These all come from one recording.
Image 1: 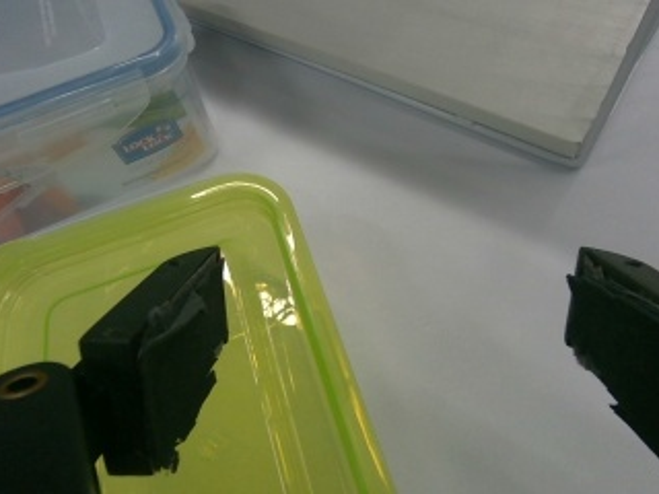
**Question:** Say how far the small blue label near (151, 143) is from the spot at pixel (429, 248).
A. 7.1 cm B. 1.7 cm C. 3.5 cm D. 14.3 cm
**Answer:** D

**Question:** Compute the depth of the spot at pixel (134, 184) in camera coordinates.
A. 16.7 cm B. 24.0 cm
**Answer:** B

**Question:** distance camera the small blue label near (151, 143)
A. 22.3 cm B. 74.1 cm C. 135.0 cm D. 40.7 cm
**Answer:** A

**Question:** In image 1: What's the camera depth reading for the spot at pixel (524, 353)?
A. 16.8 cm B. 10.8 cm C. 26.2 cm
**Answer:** A

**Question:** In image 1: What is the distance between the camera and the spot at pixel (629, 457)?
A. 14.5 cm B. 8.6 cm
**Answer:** A

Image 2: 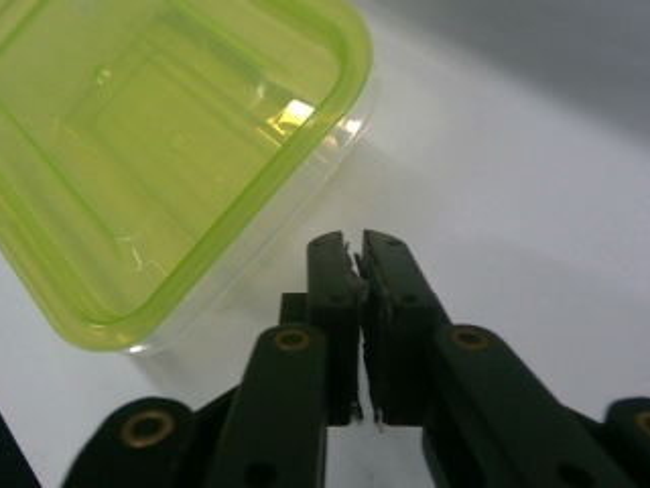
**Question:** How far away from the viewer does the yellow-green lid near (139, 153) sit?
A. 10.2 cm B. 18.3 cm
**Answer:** B

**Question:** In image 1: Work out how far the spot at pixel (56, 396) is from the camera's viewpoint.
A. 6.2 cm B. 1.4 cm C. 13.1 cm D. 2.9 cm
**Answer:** A

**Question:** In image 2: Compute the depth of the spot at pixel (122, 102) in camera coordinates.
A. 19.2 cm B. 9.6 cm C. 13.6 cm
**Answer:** A

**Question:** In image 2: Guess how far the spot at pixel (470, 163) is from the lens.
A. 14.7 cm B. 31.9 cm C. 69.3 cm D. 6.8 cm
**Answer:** A

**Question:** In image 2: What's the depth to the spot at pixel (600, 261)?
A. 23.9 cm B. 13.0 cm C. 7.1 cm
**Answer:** B

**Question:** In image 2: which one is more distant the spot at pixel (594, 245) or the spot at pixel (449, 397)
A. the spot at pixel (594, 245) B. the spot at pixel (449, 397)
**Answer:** A

